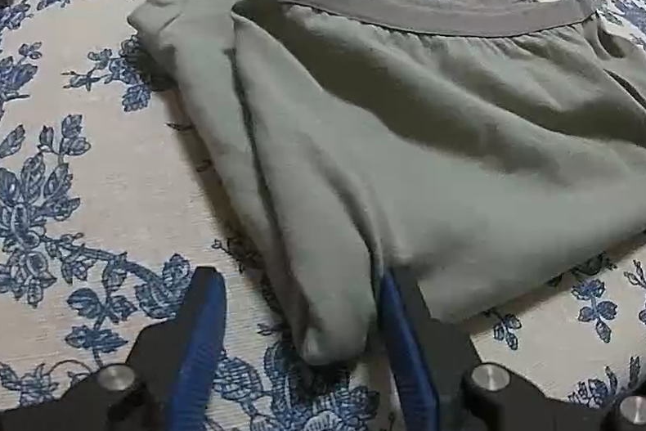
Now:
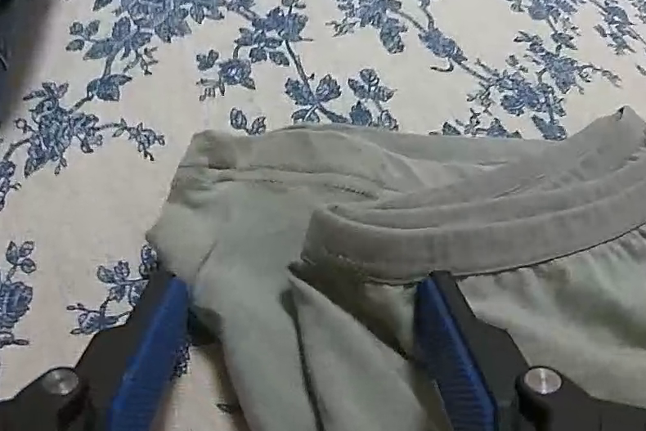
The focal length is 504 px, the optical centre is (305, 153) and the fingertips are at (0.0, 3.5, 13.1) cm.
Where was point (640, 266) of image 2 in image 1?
[516, 62]
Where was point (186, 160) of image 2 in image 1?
out of view
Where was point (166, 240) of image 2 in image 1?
[139, 20]
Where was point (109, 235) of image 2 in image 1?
[99, 36]
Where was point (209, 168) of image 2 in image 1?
out of view
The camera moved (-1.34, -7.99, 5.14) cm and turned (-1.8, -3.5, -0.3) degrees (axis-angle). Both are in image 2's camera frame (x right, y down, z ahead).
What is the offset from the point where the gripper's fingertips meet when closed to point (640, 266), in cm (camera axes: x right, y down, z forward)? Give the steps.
Same point in image 1: (516, 62)
Lens distortion: too large to triangulate
Depth: about 13.2 cm
Right of the camera: about 10.7 cm
Down from the camera: about 3.6 cm
Offset = (right, down, depth) - fingertips = (10.7, 3.6, 13.2) - (0.0, 3.5, 13.1) = (10.7, 0.1, 0.1) cm
Between the fingers? no
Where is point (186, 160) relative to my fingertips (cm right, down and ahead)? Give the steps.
Same point in image 1: out of view, so can't triangulate
Depth: about 14.3 cm
Right of the camera = (x - centre x) * depth / focal length = (186 - 305) * 14.3 / 504 = -3.4 cm
Down from the camera = (y - centre y) * depth / focal length = (160 - 153) * 14.3 / 504 = 0.2 cm
Offset = (right, down, depth) - fingertips = (-3.4, 0.2, 14.3) - (0.0, 3.5, 13.1) = (-3.4, -3.3, 1.2) cm
Between the fingers? no
